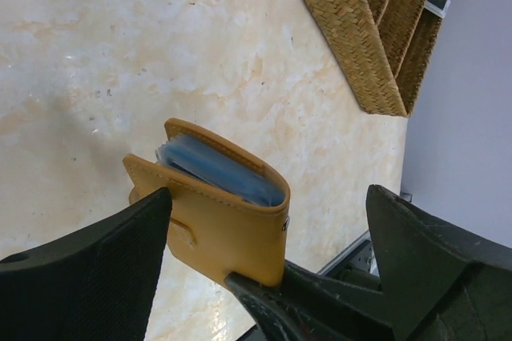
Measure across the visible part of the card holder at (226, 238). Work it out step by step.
Physical size ≈ 8.2 cm
Opposite edges: (128, 154), (285, 248)
Size in pixels = √((285 − 128)² + (248 − 154)²) = 183 px
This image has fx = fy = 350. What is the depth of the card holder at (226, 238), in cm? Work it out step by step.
Distance from the camera = focal length × physical size ÷ size in pixels = 350 × 8.2 ÷ 183 = 15.7 cm
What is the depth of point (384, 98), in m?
0.44
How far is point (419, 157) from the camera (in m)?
0.72
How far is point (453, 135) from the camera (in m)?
0.66
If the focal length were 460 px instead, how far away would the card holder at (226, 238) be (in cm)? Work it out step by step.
Distance from the camera = focal length × physical size ÷ size in pixels = 460 × 8.2 ÷ 183 = 20.6 cm
